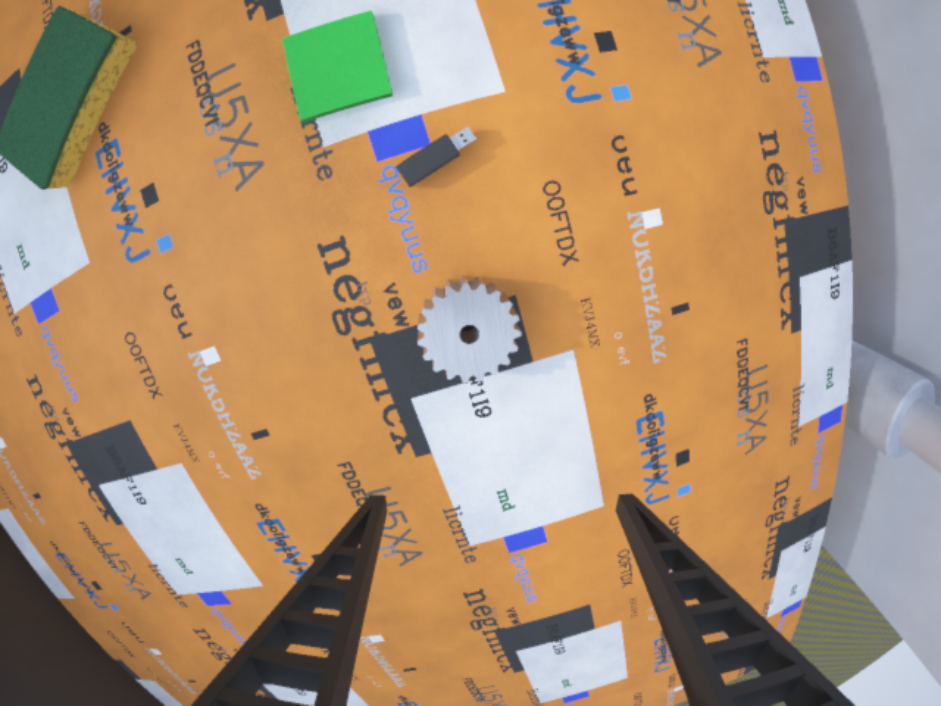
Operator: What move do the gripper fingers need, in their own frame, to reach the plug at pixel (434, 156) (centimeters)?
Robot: Left by 2.6 cm, up by 9.7 cm, forward by 15.4 cm.
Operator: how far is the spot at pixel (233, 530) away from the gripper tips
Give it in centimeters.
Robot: 29.6 cm.
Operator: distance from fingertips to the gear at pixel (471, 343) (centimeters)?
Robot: 14.7 cm.
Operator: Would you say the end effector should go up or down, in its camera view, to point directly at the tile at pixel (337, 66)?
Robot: Up.
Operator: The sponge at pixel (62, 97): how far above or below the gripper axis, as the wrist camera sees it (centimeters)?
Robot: Up by 16.3 cm.
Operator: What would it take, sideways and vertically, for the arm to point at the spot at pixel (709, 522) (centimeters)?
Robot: Right by 19.7 cm, down by 17.5 cm.
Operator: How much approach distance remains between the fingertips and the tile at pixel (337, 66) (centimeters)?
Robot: 15.2 cm.
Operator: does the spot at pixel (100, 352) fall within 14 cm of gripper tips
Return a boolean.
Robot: False
